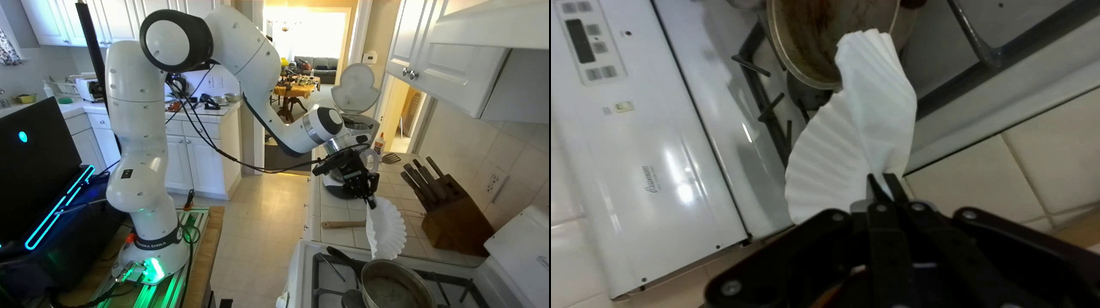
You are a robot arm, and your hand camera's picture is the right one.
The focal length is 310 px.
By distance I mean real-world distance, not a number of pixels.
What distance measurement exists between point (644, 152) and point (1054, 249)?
464mm

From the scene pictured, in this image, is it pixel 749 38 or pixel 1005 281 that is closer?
pixel 1005 281

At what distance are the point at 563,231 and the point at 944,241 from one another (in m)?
0.511

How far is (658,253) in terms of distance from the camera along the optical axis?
0.405 metres

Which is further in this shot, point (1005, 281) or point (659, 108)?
point (659, 108)

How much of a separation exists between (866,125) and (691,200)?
35.4cm

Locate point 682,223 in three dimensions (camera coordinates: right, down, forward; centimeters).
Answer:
(-19.7, 9.2, 42.8)

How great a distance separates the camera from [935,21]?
323 millimetres

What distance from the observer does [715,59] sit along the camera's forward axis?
1.901 ft

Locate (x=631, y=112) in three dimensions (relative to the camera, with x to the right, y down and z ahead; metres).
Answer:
(-0.273, -0.061, 0.439)

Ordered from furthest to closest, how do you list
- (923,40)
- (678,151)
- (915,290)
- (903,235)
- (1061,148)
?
(678,151)
(923,40)
(1061,148)
(903,235)
(915,290)

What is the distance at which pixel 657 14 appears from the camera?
0.538 metres

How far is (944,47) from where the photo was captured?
32.2 centimetres

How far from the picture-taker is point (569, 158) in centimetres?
41.0

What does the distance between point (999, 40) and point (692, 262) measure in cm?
43.8

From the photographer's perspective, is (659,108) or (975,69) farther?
(659,108)

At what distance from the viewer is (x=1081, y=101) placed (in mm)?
237

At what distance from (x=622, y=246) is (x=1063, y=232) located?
1.548 ft

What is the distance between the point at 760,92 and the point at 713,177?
166 millimetres

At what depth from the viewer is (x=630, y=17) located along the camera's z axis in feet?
1.573

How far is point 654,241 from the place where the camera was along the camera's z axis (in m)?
0.408

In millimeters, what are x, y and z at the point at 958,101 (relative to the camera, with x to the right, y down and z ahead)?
(128, -54, 307)

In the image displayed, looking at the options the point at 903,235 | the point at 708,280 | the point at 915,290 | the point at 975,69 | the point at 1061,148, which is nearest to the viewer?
the point at 915,290
